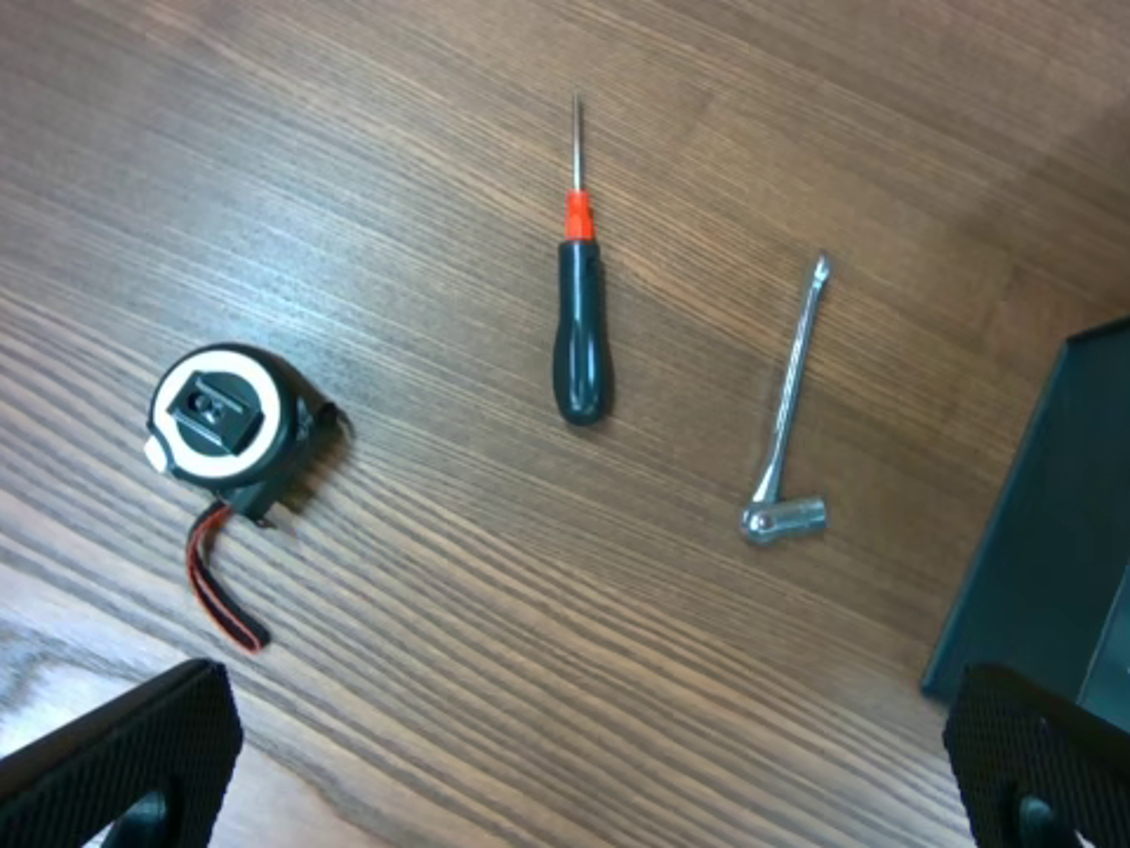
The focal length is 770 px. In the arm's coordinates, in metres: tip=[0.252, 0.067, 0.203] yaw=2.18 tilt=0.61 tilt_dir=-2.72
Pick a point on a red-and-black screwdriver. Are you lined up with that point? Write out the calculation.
Red-and-black screwdriver: pixel (580, 363)
Going straight down, the gripper lands at: (526, 584)
Gap right in the picture ≈ 0.019 m
Gap up in the picture ≈ 0.087 m
Picture right, in the arm's axes = (cos(yaw), sin(yaw)) = (cos(2.18), sin(2.18)) = (-0.572, 0.820)
Picture up, in the arm's axes = (-sin(yaw), cos(yaw)) = (-0.820, -0.572)
Move = gap right · picture right + gap up · picture up = 0.019 · (-0.572, 0.820) + 0.087 · (-0.820, -0.572) = (-0.082, -0.034) m
New position = tip + move = (0.252, 0.067) + (-0.082, -0.034) = (0.170, 0.033) m
Length of the move = √((-0.082)² + (-0.034)²) = 0.089 m
Lined up (within 0.02 m)? 0.089 ≥ 0.02, so no
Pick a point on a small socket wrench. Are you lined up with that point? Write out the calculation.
Small socket wrench: pixel (773, 519)
Going straight down, the gripper lands at: (526, 584)
Gap right in the picture ≈ 0.100 m
Gap up in the picture ≈ 0.026 m
Picture right, in the arm's axes = (cos(yaw), sin(yaw)) = (cos(2.18), sin(2.18)) = (-0.572, 0.820)
Picture up, in the arm's axes = (-sin(yaw), cos(yaw)) = (-0.820, -0.572)
Move = gap right · picture right + gap up · picture up = 0.100 · (-0.572, 0.820) + 0.026 · (-0.820, -0.572) = (-0.079, 0.067) m
New position = tip + move = (0.252, 0.067) + (-0.079, 0.067) = (0.173, 0.134) m
Length of the move = √((-0.079)² + 0.067²) = 0.104 m
Lined up (within 0.02 m)? 0.104 ≥ 0.02, so no
